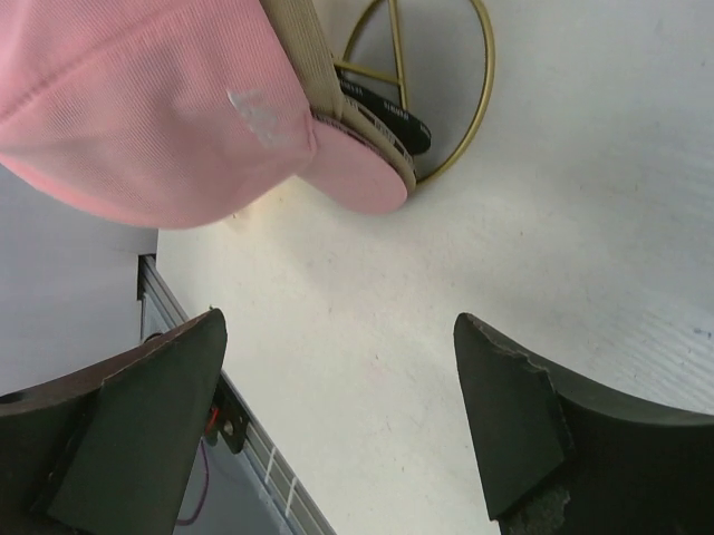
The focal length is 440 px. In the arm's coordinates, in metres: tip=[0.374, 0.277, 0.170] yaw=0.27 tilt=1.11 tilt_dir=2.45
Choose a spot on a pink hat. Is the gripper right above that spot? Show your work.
Pink hat: at (152, 112)
Going straight down, the gripper lands at: (541, 294)
Offset right in the picture: about -0.036 m
Offset up in the picture: about 0.068 m
Picture right, in the arm's axes = (cos(yaw), sin(yaw)) = (cos(0.27), sin(0.27)) = (0.964, 0.267)
Picture up, in the arm's axes = (-sin(yaw), cos(yaw)) = (-0.267, 0.964)
Move = offset right * picture right + offset up * picture up = -0.036 * (0.964, 0.267) + 0.068 * (-0.267, 0.964) = (-0.053, 0.056) m
Goal = tip + move = (0.374, 0.277) + (-0.053, 0.056) = (0.321, 0.333) m
Length of the move = sqrt((-0.053)^2 + 0.056^2) = 0.077 m
Lined up (within 0.02 m)? 0.077 >= 0.02, so no
